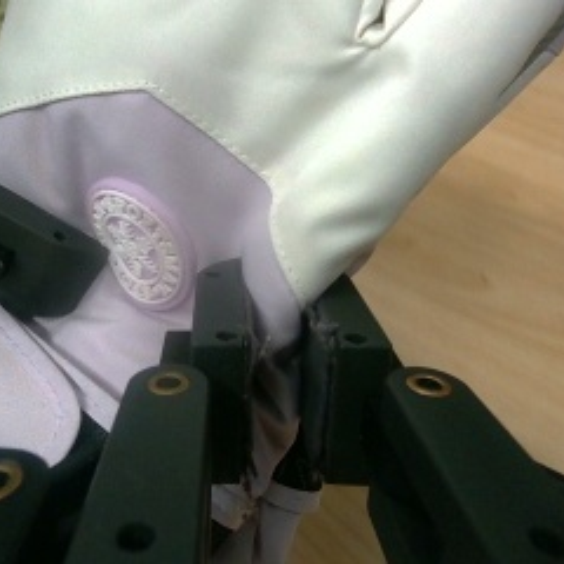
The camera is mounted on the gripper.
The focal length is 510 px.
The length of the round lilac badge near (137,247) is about 2.9 cm.
